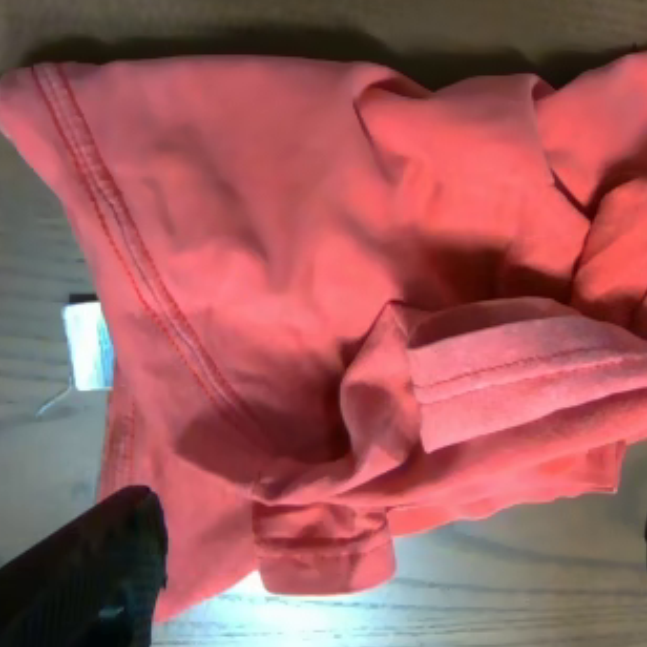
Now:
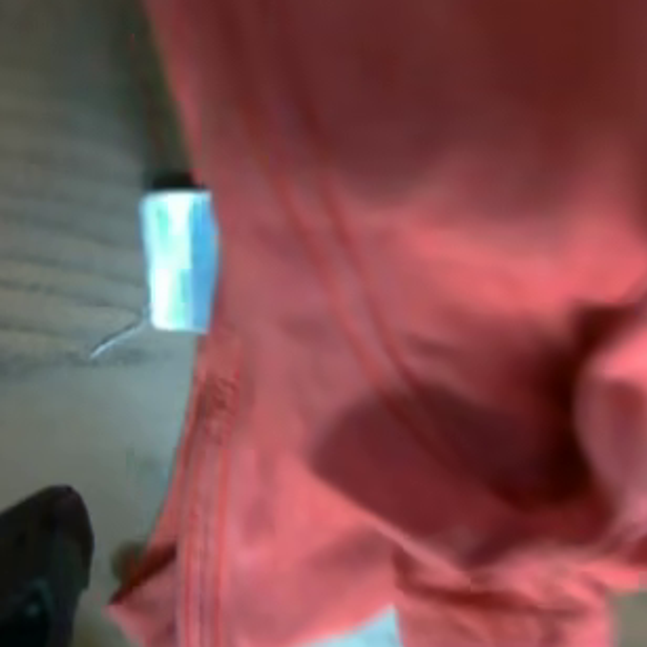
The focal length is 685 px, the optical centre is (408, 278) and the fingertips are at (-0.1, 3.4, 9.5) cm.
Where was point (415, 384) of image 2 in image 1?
[239, 399]
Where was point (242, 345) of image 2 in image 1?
[132, 390]
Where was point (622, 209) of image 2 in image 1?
[348, 281]
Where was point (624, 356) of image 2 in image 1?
[359, 367]
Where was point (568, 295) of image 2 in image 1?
[333, 337]
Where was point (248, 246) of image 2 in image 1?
[122, 326]
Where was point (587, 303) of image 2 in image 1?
[344, 340]
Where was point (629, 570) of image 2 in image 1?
[386, 499]
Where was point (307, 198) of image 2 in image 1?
[153, 294]
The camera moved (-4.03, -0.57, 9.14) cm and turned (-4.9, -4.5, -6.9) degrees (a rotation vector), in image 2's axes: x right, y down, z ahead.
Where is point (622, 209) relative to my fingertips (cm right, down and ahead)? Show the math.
In image 1: (348, 281)
Lens distortion: small
With the camera's turn undone = (348, 281) rotated by (4.9, 4.5, 6.9) degrees = (405, 219)
Disparity in x = 405 - 622 = -217 px
Pixels from centre = 405 - 408 = -3 px
Depth = (focal length * move right - pixels from centre * move ahead) / disparity = (685 * (-4.03) - (-3) * 9.14) / (-217) = (-2760.55 - (-27.42)) / (-217) = -2733.13 / (-217) = 12.6 cm
Right of the camera = (x - centre x) * depth / focal length = (622 - 408) * 12.6 / 685 = 3.9 cm
Down from the camera = (y - centre y) * depth / focal length = (209 - 278) * 12.6 / 685 = -1.3 cm
Offset = (right, down, depth) - fingertips = (3.9, -1.3, 12.6) - (-0.1, 3.4, 9.5) = (4.0, -4.7, 3.1) cm
Between the fingers? no
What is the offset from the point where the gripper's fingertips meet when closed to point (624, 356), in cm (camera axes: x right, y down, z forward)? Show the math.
In image 1: (359, 367)
Lens distortion: small
With the camera's turn undone = (359, 367) rotated by (4.9, 4.5, 6.9) degrees = (406, 305)
Disparity in x = 406 - 624 = -218 px
Pixels from centre = 406 - 408 = -2 px
Depth = (focal length * move right - pixels from centre * move ahead) / disparity = (685 * (-4.03) - (-2) * 9.14) / (-218) = (-2760.55 - (-18.28)) / (-218) = -2742.27 / (-218) = 12.6 cm
Right of the camera = (x - centre x) * depth / focal length = (624 - 408) * 12.6 / 685 = 4.0 cm
Down from the camera = (y - centre y) * depth / focal length = (356 - 278) * 12.6 / 685 = 1.4 cm
Offset = (right, down, depth) - fingertips = (4.0, 1.4, 12.6) - (-0.1, 3.4, 9.5) = (4.1, -2.0, 3.1) cm
Between the fingers? no
